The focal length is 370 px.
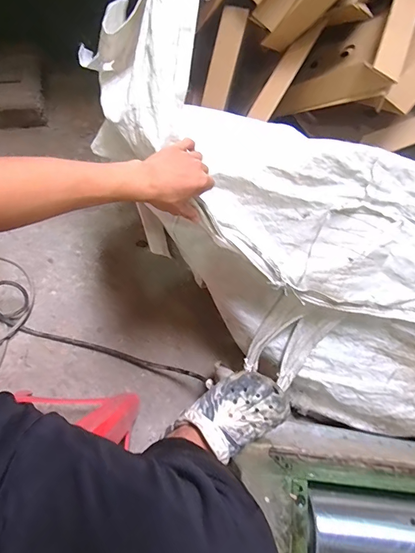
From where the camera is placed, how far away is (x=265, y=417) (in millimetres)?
644

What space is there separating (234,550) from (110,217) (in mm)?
964

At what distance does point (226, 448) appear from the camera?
23.89 inches

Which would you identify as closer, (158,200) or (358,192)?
(158,200)

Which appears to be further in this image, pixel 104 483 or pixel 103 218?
pixel 103 218

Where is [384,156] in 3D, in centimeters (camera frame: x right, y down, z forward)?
(31.4, -22.0, 66.9)

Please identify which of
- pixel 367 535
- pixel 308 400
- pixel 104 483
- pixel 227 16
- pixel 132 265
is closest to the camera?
pixel 104 483

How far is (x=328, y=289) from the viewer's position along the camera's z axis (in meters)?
0.73

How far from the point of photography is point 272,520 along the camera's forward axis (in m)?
0.54

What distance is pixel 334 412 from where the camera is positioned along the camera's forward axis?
0.94 meters

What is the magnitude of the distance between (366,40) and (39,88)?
3.269 feet

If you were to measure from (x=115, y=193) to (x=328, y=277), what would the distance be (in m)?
0.46

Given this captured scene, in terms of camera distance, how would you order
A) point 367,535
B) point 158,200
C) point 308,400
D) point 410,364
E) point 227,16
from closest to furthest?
point 158,200 < point 367,535 < point 227,16 < point 410,364 < point 308,400

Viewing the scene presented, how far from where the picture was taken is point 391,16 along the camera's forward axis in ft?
1.98

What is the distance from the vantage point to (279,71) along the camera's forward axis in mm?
691

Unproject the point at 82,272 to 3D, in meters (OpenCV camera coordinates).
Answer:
(-0.365, -0.017, 1.055)

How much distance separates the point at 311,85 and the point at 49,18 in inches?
43.69

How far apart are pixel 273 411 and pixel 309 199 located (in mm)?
355

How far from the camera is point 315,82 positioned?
70.5 centimetres

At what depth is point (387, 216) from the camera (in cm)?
70.2

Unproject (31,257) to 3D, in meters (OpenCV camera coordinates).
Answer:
(-0.518, -0.061, 1.046)

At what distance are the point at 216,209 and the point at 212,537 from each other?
0.46 metres

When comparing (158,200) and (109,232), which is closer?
(158,200)
